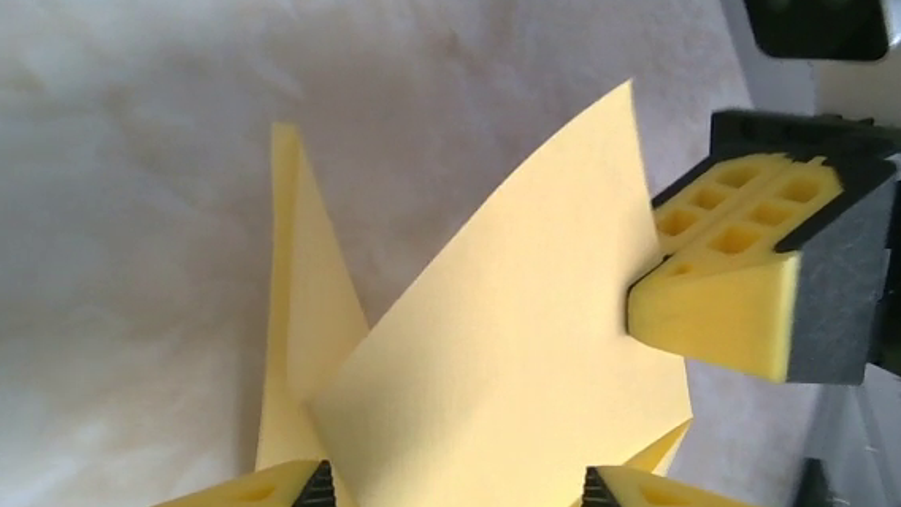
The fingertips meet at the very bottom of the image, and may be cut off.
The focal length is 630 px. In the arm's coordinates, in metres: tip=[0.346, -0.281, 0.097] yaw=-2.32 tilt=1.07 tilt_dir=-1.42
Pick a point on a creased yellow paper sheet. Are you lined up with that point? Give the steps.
Creased yellow paper sheet: pixel (502, 379)
Where the gripper would land if lowered straight down: (352, 488)
Offset right in the image ≈ 0.030 m
Offset up in the image ≈ 0.022 m
Image right, in the arm's axes = (cos(yaw), sin(yaw)) = (cos(-2.32), sin(-2.32)) = (-0.681, -0.732)
Image up, in the arm's axes = (-sin(yaw), cos(yaw)) = (0.732, -0.681)
Move = offset right × image right + offset up × image up = 0.030 × (-0.681, -0.732) + 0.022 × (0.732, -0.681) = (-0.004, -0.037) m
New position = tip + move = (0.346, -0.281) + (-0.004, -0.037) = (0.342, -0.318) m
Distance to move = √((-0.004)² + (-0.037)²) = 0.037 m
Lined up (within 0.02 m)? 0.037 ≥ 0.02, so no
